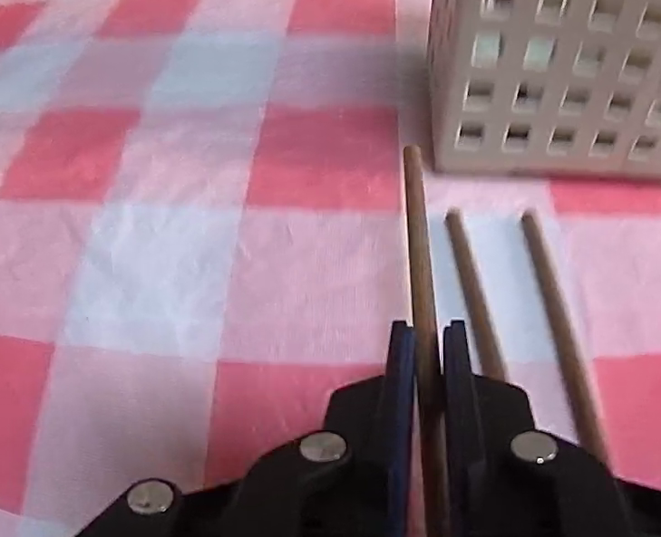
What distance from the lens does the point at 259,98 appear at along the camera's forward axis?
0.775 feet

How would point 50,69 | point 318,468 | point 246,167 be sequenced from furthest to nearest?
point 50,69 > point 246,167 > point 318,468

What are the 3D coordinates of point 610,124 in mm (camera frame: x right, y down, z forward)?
(98, -50, 176)

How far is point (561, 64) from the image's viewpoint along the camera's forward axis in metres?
0.158

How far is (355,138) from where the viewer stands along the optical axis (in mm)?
219

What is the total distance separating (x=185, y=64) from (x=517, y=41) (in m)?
0.165

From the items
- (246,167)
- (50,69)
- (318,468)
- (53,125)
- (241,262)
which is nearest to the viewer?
(318,468)

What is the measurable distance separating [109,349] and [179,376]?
2.6 cm

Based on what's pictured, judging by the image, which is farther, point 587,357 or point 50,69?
point 50,69

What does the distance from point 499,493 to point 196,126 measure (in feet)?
0.645

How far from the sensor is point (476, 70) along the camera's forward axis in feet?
0.537

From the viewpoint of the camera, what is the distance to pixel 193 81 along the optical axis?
245 mm

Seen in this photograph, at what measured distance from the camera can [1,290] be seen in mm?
181

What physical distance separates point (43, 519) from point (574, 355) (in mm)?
168

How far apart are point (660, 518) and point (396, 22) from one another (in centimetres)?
26.8

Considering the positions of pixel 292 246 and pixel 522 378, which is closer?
pixel 522 378

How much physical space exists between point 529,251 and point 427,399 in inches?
3.41

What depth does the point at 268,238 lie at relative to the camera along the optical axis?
0.628ft

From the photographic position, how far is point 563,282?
0.177 metres

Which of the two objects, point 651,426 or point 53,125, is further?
point 53,125

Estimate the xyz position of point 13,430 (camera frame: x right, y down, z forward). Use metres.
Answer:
(-0.102, 0.053, 0.151)

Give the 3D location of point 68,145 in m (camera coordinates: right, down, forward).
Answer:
(-0.117, -0.050, 0.223)

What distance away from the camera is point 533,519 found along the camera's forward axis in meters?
0.066
